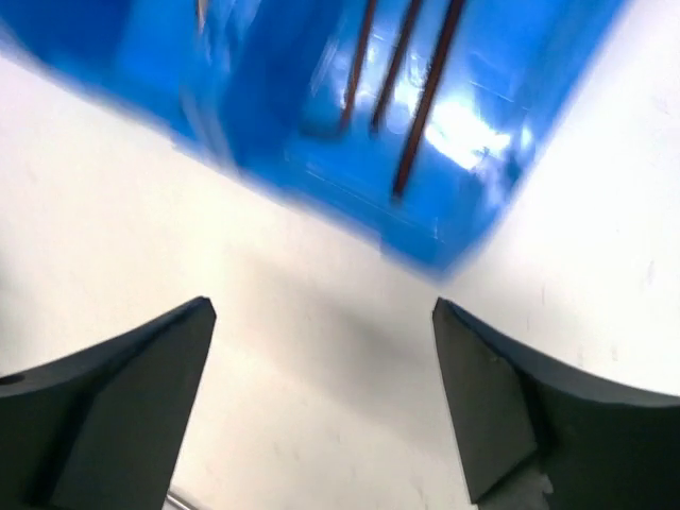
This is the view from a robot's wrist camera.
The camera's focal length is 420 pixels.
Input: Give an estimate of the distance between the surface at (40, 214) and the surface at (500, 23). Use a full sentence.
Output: As the crow flies, the surface at (40, 214) to the surface at (500, 23) is 39.3cm.
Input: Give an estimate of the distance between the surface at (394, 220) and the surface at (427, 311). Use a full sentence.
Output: As the crow flies, the surface at (394, 220) to the surface at (427, 311) is 7.2cm.
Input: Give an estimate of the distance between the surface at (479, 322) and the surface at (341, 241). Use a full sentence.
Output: As the crow flies, the surface at (479, 322) to the surface at (341, 241) is 19.9cm.
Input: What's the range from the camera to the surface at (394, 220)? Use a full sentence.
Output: The estimated depth of the surface at (394, 220) from the camera is 29.1cm.
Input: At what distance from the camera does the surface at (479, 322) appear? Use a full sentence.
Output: In this image, the depth of the surface at (479, 322) is roughly 11.6cm.
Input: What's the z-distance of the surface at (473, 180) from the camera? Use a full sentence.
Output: In camera coordinates, the surface at (473, 180) has a depth of 27.4cm.
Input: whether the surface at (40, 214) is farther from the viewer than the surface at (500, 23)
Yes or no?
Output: Yes.
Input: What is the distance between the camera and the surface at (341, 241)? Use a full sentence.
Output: The camera sees the surface at (341, 241) at a depth of 30.9cm.
